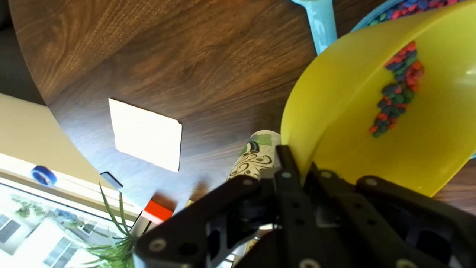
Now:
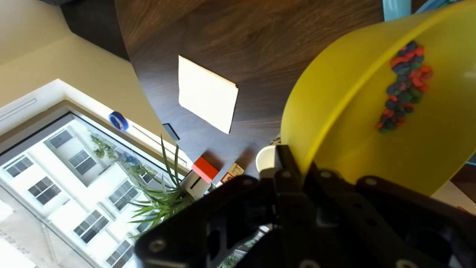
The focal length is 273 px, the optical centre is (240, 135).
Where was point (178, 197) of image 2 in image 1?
[130, 247]
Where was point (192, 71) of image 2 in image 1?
[127, 112]
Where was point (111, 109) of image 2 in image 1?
[32, 164]
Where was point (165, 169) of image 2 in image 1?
[109, 218]
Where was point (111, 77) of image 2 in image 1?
[26, 128]
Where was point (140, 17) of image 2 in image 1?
[55, 62]
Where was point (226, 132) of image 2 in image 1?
[175, 170]
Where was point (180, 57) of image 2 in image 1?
[110, 100]
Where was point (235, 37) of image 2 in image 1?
[170, 73]
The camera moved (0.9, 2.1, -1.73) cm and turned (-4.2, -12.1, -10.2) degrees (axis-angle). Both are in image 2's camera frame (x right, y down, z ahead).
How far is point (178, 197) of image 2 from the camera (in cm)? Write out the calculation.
In image 1: (130, 247)
Lens distortion: small
With the camera's turn undone = (130, 247) rotated by (4.2, 12.1, 10.2) degrees = (180, 204)
Shift in y = 204 − 197 = 7 px, too small to triangulate
Depth ≈ 98.1 cm
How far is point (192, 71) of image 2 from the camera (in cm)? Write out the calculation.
In image 1: (127, 112)
Lens distortion: small
With the camera's turn undone = (127, 112) rotated by (4.2, 12.1, 10.2) degrees = (196, 80)
Shift in y = 80 − 71 = 9 px, too small to triangulate
Depth ≈ 48.7 cm
